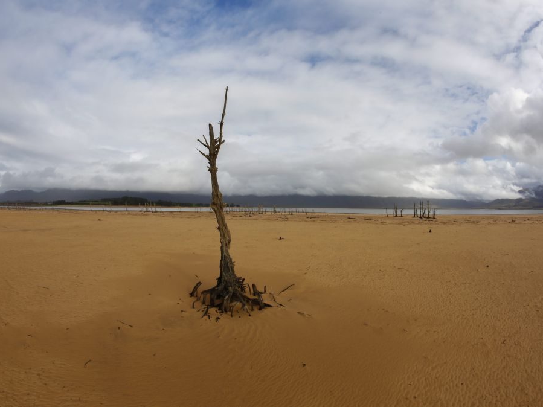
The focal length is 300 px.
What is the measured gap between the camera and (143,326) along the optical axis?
5.26m

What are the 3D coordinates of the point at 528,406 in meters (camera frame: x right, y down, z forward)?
(3.03, 2.39, 3.42)

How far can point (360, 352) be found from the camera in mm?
4656

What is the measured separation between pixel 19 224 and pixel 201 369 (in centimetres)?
2372

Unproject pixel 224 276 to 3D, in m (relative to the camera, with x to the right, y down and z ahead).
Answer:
(-0.97, 1.55, 6.34)

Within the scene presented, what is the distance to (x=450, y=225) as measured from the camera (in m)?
26.6

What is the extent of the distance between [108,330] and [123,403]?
188 centimetres

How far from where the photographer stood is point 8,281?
23.2 feet

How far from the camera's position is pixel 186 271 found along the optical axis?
8900 mm

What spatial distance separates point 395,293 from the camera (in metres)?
7.14

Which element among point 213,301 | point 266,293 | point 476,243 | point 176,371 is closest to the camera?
point 176,371

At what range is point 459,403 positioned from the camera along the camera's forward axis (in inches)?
139

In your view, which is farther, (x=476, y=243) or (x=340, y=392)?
(x=476, y=243)

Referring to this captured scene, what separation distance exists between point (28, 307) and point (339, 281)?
6.90 meters

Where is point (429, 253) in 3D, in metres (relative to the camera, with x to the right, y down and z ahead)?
(6.03, 1.91, 11.19)

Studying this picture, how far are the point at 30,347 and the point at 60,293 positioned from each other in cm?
234

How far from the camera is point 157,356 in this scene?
14.6ft

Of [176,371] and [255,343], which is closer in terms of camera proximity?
[176,371]

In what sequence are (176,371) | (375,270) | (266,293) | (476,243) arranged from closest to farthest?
(176,371)
(266,293)
(375,270)
(476,243)

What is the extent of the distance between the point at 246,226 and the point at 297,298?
19261mm

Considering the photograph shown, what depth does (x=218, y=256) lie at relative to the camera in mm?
11373

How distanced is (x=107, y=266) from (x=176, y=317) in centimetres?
426
